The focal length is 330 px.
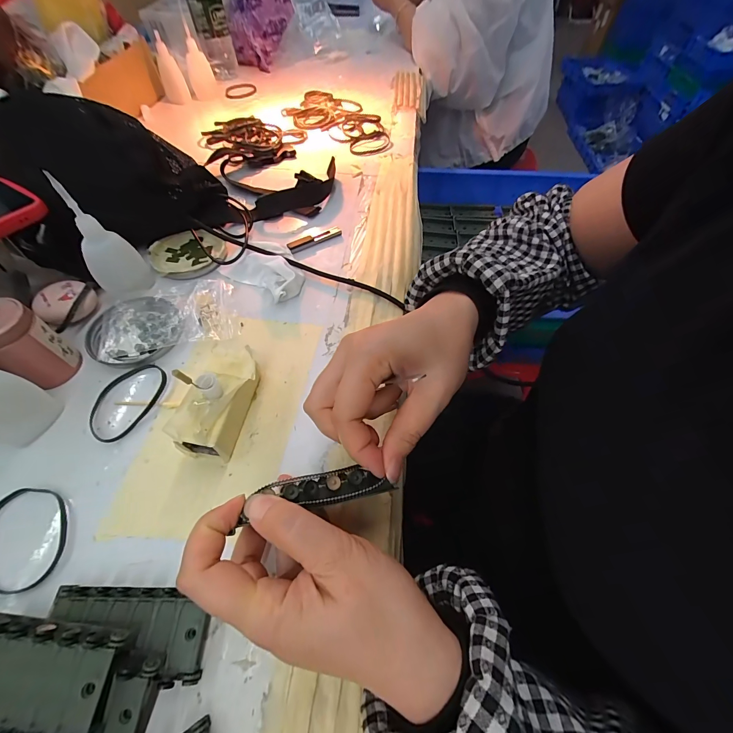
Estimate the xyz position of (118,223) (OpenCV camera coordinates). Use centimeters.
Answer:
(-26.2, -15.1, 34.6)

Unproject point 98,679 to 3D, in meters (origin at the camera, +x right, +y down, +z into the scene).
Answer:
(-0.130, 0.152, 0.159)

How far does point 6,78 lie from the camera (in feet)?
1.300

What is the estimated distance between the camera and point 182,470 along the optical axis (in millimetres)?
243

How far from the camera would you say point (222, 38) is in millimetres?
658

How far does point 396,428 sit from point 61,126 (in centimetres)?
41.3

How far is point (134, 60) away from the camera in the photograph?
541 millimetres

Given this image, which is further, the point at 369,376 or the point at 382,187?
the point at 382,187

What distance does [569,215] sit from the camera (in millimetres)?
300

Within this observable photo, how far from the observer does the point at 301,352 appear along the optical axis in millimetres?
305

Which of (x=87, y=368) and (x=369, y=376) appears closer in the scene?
(x=369, y=376)

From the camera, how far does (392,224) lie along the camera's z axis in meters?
0.404

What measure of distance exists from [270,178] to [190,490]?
430mm

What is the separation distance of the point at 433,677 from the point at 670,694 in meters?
0.149

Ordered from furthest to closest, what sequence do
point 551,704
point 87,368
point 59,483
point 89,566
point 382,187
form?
point 382,187 > point 87,368 > point 59,483 > point 89,566 > point 551,704

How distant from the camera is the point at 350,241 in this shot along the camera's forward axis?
391 mm

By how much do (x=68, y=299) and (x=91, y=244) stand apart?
0.058m

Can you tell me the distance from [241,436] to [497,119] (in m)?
1.080

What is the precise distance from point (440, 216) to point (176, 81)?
21.47 inches

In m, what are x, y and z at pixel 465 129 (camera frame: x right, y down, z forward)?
(0.276, -0.660, 0.914)

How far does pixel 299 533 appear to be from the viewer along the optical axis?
15.4 centimetres

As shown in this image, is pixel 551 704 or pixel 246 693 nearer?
pixel 551 704

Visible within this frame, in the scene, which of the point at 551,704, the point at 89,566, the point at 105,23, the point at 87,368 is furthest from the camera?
the point at 105,23
